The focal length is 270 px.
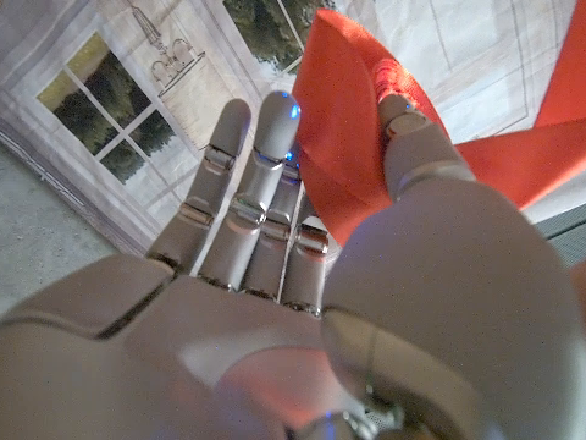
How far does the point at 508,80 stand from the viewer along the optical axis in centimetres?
49.3

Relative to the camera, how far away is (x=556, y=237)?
133.4 centimetres

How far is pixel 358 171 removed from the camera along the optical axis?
10.6 centimetres

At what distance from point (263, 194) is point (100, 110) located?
0.537 meters

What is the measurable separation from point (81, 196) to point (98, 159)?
9.7cm

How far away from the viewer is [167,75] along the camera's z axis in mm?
468

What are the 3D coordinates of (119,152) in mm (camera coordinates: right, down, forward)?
(-345, -123, 527)

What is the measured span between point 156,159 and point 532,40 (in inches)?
26.88

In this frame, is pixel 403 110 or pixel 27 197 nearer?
pixel 403 110

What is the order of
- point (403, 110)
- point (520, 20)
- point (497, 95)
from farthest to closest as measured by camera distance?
point (497, 95) → point (520, 20) → point (403, 110)

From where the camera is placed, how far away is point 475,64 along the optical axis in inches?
18.87

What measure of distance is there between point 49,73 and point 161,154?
209 millimetres

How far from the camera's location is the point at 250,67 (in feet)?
1.538

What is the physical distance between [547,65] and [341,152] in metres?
0.596

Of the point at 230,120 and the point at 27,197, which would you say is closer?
the point at 230,120

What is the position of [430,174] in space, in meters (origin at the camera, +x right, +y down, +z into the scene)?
(0.040, -0.012, 0.083)

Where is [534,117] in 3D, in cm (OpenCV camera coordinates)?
(44.4, -17.3, 52.8)

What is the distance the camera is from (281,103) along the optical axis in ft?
0.335

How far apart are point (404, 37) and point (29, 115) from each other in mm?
672

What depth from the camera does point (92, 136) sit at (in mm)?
511

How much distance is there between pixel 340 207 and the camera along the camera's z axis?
113mm

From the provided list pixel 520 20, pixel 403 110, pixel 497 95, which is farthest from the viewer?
pixel 497 95

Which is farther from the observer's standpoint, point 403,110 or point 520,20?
point 520,20
